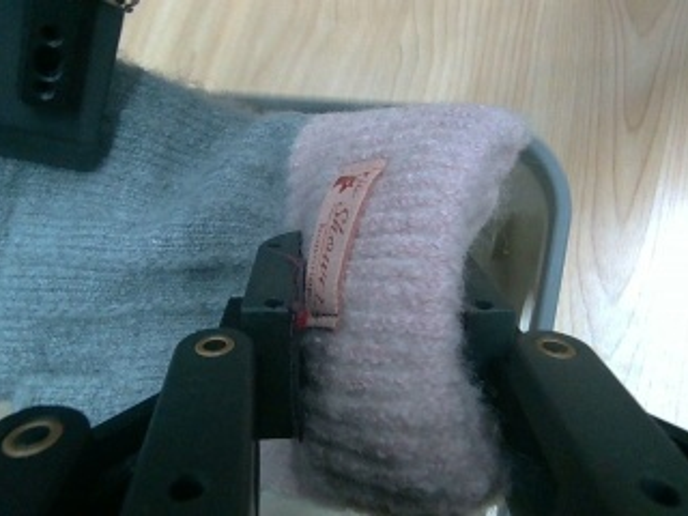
1. The pale pink knit glove at pixel (x=407, y=312) and the point at (x=259, y=190): how much farther off is the second one? Reply in plain English.
47 mm behind.
2. Compute the depth of the grey glove at pixel (x=52, y=248) in camera coordinates. Reply in plain English.
104 mm from the camera.
3. Tell me by how much the point at (x=613, y=142) is farther from the camera than the point at (x=323, y=334). Reply in plain English.
About 160 mm.
4. Please report the distance between the lens and the point at (x=13, y=314). Reply in plain English.
Somewhere near 103 mm.
5. depth of the point at (x=557, y=373)
Reply in plain English.
Around 67 mm.
6. What's the range from the camera to the point at (x=274, y=95)? Reply in plain English.
Close to 287 mm.
7. Depth reading at the point at (x=467, y=284)? Reply in plain English.
It's about 83 mm away.
